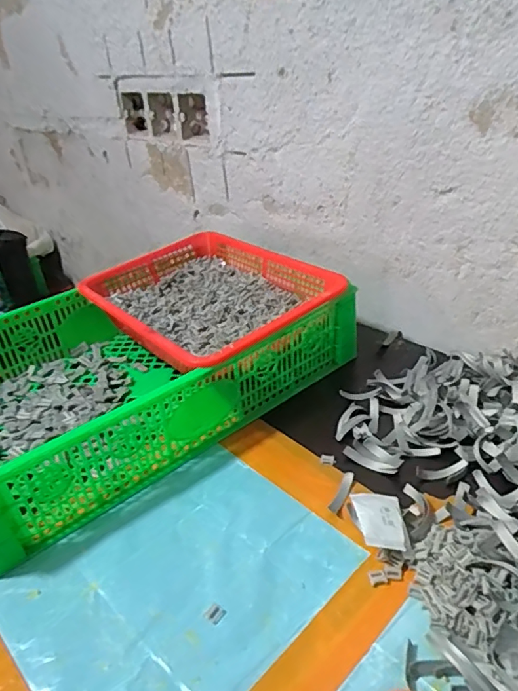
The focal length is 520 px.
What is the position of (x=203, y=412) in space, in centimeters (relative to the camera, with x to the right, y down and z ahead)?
(-5.7, 7.0, 53.7)

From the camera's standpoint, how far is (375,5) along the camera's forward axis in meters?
0.551

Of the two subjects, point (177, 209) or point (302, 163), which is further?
point (177, 209)

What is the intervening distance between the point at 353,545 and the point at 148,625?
0.173m

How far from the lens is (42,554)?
0.448 metres

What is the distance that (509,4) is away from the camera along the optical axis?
46.9 cm

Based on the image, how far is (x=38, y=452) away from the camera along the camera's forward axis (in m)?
0.415

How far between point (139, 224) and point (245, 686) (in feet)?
3.183

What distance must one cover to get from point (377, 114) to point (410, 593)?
50.2 centimetres

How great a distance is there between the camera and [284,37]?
0.650m

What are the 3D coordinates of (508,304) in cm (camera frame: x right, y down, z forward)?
(27.9, -4.6, 58.5)

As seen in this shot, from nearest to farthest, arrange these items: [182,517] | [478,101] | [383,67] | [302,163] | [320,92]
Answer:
1. [182,517]
2. [478,101]
3. [383,67]
4. [320,92]
5. [302,163]

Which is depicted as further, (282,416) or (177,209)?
(177,209)

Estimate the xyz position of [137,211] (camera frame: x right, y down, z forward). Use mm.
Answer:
(-259, -286, 1113)

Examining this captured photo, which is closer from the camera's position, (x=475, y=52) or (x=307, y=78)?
(x=475, y=52)

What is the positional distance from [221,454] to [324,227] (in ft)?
1.215

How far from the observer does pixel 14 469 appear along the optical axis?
0.405m

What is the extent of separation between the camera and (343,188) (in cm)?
68.7

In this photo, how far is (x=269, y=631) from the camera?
0.375 meters

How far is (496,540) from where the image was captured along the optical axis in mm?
410

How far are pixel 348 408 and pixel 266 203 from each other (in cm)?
38.1

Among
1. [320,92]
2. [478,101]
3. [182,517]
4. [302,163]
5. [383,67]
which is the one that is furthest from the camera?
[302,163]
